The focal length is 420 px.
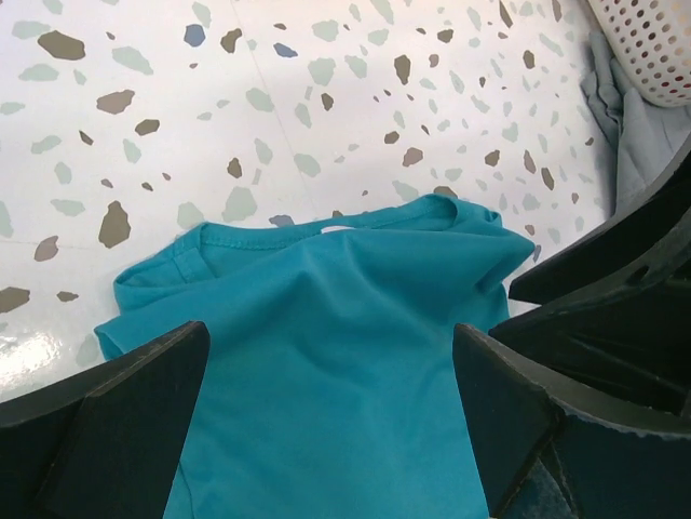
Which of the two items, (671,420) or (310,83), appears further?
(310,83)

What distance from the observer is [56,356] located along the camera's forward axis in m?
0.20

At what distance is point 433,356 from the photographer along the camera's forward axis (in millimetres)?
259

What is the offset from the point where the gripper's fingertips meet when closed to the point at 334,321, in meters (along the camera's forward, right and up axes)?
(0.076, -0.002, -0.007)

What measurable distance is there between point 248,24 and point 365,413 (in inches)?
9.99

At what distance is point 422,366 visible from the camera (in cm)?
25.5

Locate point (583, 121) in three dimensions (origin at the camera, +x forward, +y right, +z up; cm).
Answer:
(39.4, 21.8, 13.3)

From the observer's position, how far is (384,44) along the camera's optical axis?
0.31 m

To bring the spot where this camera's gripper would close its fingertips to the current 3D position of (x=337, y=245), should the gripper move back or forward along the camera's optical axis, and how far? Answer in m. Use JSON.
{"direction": "forward", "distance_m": 0.074}

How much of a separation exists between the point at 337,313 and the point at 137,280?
0.343 feet

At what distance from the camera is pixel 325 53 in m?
0.29

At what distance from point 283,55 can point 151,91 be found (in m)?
0.09

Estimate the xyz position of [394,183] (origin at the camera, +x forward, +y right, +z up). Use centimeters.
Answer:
(29.6, 3.0, 5.6)

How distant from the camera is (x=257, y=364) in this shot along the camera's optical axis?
219 mm

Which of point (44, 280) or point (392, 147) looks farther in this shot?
point (392, 147)

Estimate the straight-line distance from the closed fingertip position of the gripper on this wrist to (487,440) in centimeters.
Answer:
6.2

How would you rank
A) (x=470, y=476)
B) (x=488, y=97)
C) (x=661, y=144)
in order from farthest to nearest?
(x=661, y=144)
(x=488, y=97)
(x=470, y=476)

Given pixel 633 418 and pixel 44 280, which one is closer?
pixel 633 418

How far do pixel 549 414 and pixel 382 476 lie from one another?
7.12 inches

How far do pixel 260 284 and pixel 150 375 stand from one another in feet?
0.33

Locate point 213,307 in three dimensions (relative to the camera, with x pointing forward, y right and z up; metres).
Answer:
(0.199, -0.066, -0.021)

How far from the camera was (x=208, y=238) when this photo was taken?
0.24 metres

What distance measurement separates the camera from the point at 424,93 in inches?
12.65

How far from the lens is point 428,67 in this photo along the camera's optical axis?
0.33m

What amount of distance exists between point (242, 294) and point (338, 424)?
9.1cm

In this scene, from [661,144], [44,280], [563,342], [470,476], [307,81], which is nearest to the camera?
[563,342]

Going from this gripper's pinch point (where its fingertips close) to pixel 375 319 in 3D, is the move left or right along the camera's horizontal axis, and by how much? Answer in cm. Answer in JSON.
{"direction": "right", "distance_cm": 2.1}
